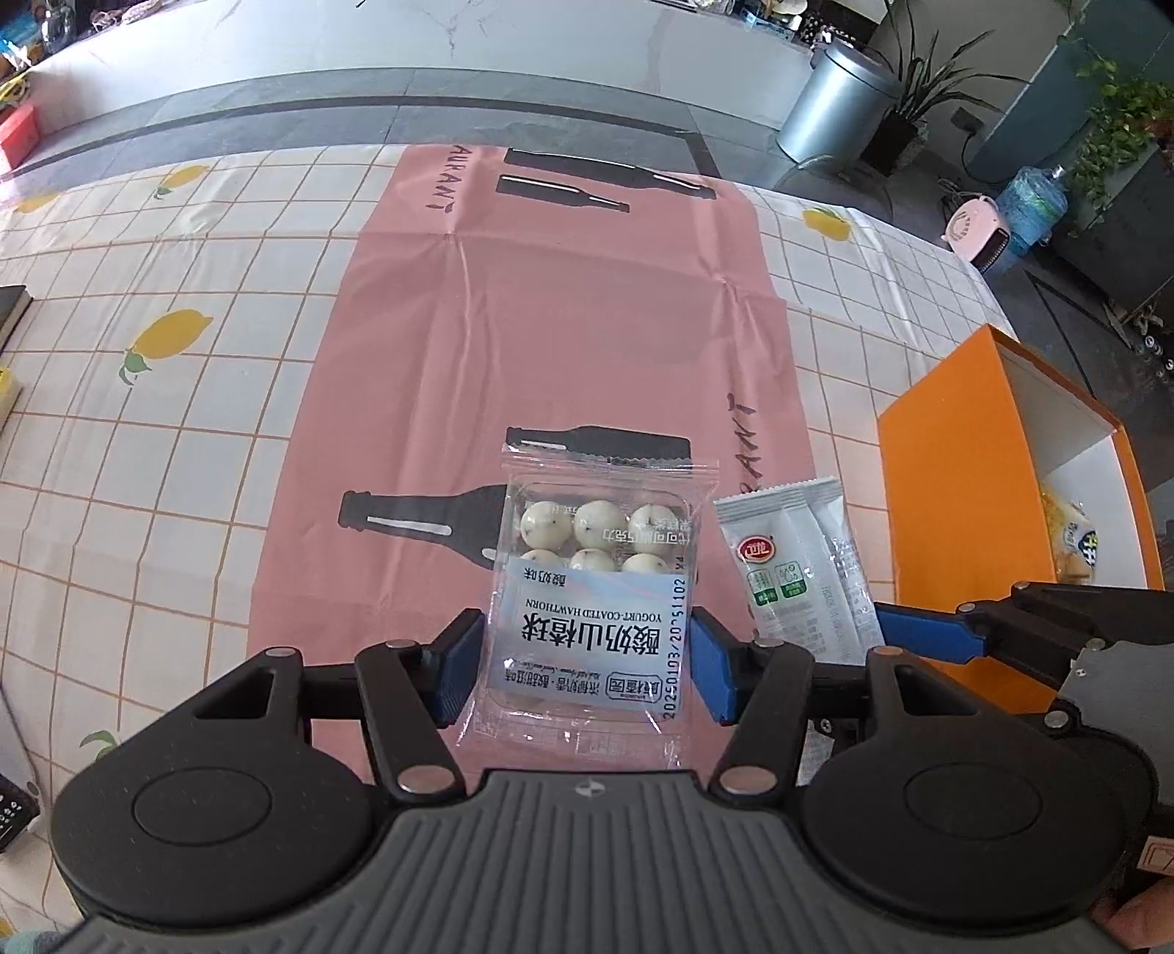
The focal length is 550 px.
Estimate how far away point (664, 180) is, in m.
0.409
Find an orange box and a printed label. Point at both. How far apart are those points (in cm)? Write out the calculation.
Orange box: at (992, 422), depth ≈ 24.0 cm
Printed label: at (585, 637), depth ≈ 14.1 cm
Gap across the image ≈ 23.5 cm
Depth gap = 24.0 - 14.1 = 9.9 cm
Distance = √(gap across the image² + depth gap²) = √(23.5² + 9.9²) = 25.5 cm
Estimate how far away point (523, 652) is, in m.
0.140
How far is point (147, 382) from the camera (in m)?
0.240
